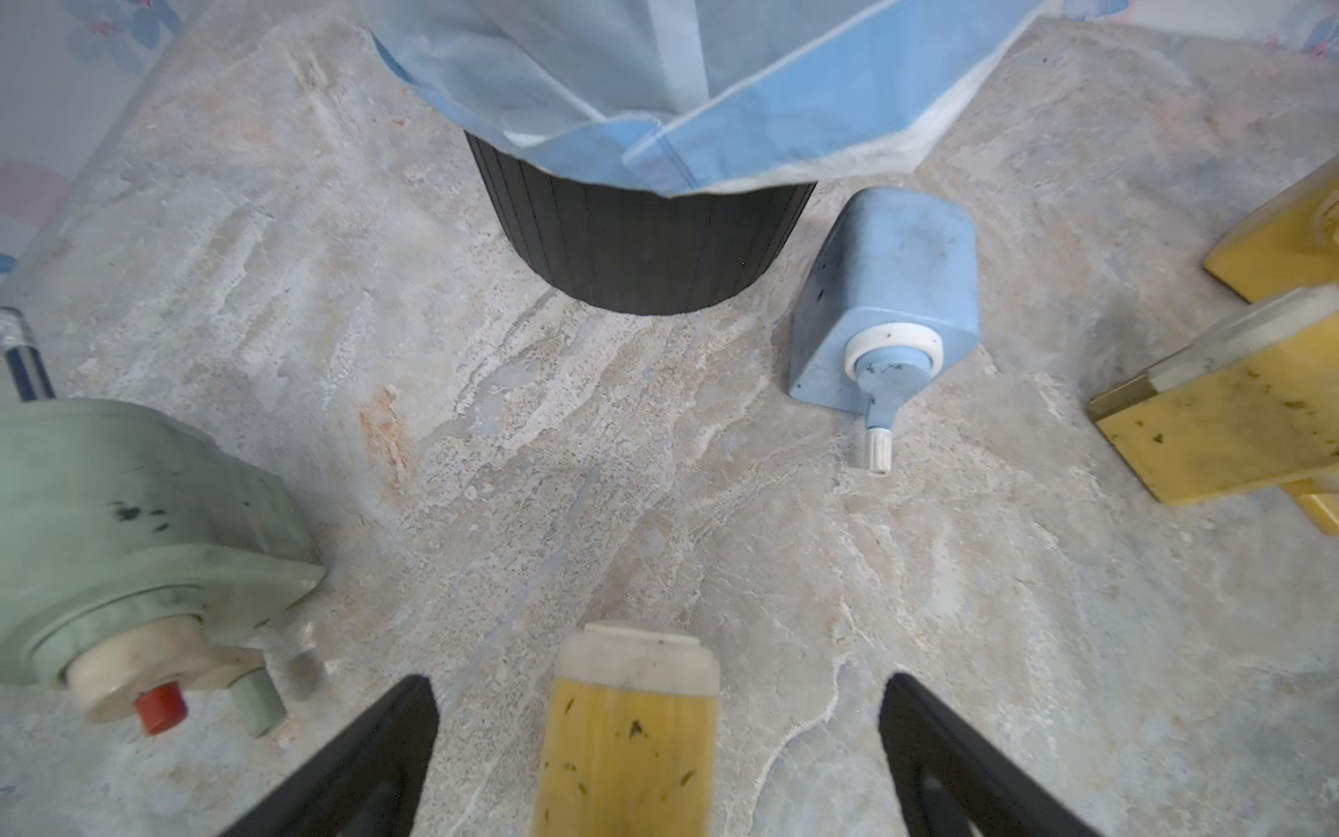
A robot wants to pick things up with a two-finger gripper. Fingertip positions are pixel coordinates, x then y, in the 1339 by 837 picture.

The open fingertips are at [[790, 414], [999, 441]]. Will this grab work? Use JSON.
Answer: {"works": false, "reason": "slips"}

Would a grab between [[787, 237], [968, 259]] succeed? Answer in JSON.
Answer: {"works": true}

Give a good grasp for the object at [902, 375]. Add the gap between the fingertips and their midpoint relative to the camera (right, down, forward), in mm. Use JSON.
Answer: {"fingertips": [[784, 310], [976, 364]], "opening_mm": 85, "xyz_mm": [95, -36, 202]}

